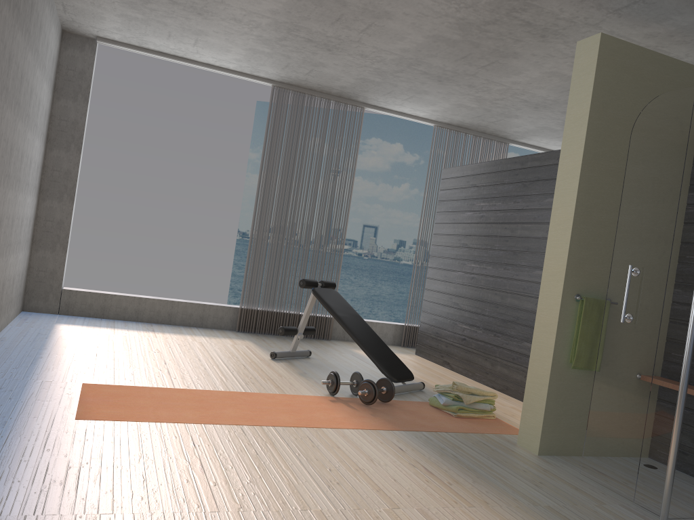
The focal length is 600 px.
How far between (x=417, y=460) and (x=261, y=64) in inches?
170

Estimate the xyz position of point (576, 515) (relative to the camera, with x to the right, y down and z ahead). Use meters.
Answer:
(1.02, 1.14, 2.68)

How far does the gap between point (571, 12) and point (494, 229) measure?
90.0 inches

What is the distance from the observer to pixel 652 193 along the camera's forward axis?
3057 millimetres

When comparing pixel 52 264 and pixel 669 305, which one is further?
pixel 52 264

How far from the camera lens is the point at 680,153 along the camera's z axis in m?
2.94

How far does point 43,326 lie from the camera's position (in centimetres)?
529

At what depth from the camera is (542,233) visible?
5099 mm

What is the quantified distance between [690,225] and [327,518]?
6.95 ft

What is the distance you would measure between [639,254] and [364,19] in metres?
2.64

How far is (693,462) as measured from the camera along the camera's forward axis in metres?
2.80

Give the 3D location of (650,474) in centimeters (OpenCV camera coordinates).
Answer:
(144, 102, 285)

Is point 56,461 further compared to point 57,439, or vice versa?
point 57,439

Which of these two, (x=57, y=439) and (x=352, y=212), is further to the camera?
(x=352, y=212)

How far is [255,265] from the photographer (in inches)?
261

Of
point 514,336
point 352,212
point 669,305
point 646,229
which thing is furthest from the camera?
point 352,212

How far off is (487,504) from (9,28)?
12.1 feet

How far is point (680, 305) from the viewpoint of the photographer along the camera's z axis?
111 inches

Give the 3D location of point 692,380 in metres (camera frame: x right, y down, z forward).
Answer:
(1.59, 0.55, 2.77)

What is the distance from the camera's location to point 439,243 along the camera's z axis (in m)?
6.68

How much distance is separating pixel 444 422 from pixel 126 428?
202cm

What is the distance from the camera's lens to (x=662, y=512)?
277cm

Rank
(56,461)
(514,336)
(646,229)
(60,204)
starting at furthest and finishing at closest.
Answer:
(60,204)
(514,336)
(646,229)
(56,461)
